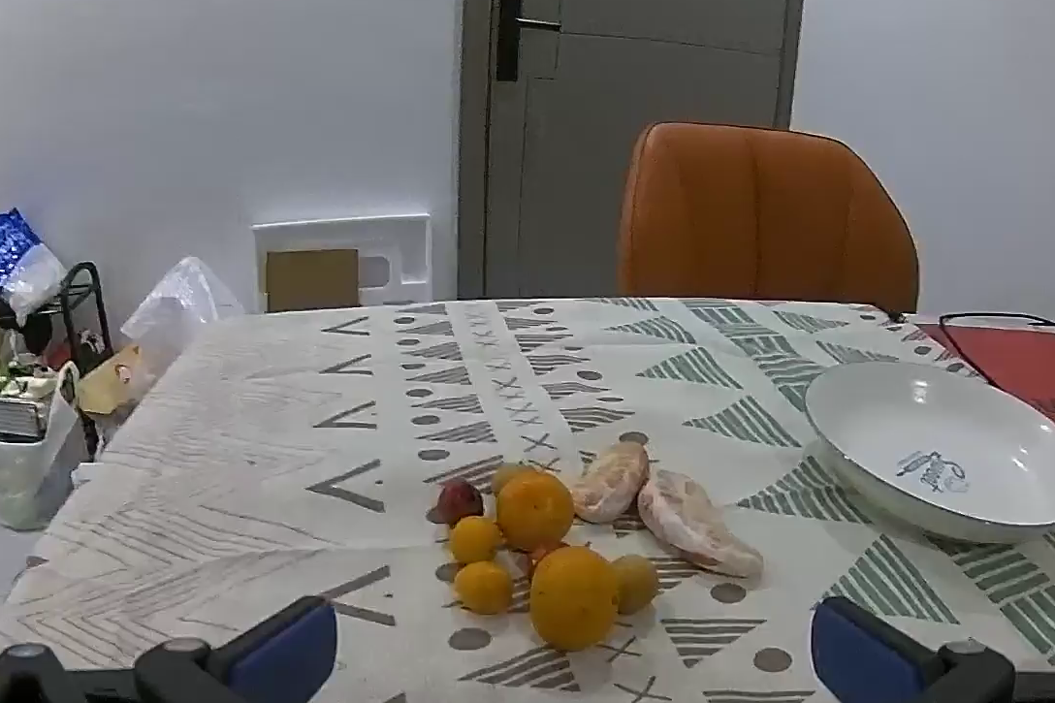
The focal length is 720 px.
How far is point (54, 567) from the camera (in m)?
0.300
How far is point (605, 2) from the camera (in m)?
1.567
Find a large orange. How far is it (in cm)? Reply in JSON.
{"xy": [533, 512], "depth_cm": 34.5}
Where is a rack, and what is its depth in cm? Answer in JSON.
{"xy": [80, 284], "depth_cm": 155.2}
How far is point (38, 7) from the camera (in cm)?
119.9
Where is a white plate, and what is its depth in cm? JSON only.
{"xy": [937, 446], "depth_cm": 46.4}
